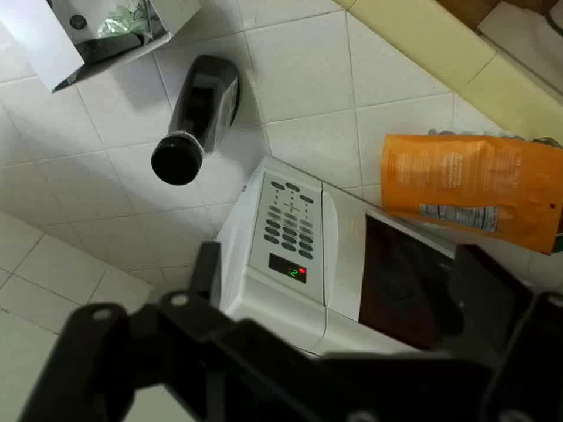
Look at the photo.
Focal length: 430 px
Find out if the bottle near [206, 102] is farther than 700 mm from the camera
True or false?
False.
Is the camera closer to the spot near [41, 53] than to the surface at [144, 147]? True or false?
True.
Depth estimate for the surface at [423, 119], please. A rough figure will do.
516 mm.
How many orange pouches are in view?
There is one orange pouch.
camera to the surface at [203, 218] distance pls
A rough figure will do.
621 mm.
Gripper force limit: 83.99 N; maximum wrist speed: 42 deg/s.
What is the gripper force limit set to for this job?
83.99 N
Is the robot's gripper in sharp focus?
No, the dark gripper parts in the foreground look blurry.
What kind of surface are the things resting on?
White tiled surface
